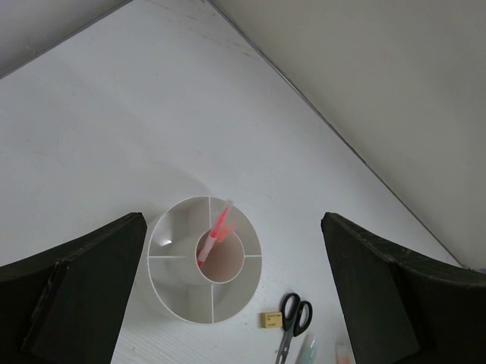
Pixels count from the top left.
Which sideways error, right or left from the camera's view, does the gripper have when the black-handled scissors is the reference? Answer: left
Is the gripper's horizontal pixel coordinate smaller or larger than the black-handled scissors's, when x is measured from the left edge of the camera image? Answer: smaller
